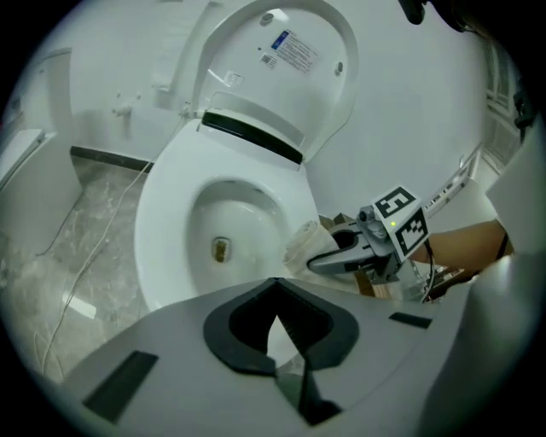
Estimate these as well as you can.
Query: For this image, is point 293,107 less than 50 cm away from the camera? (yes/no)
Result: yes
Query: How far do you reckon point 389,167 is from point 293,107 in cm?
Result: ~88.7 cm
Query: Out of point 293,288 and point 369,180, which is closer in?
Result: point 293,288
